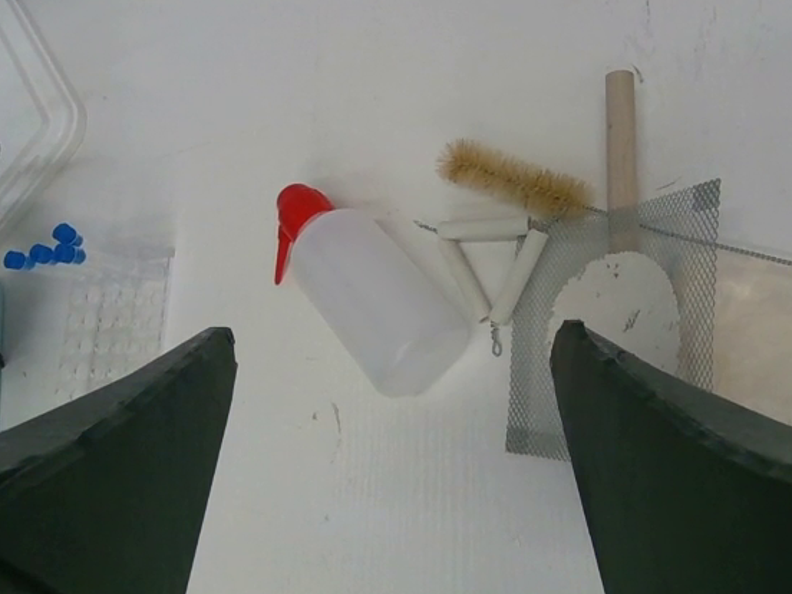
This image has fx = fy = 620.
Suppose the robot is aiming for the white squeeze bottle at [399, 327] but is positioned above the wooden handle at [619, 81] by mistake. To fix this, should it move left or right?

Left

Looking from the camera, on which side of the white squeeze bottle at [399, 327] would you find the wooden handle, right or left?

Right

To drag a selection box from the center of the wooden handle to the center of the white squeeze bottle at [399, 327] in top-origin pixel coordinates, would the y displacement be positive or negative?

Positive

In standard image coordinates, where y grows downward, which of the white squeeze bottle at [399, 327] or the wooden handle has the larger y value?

The white squeeze bottle

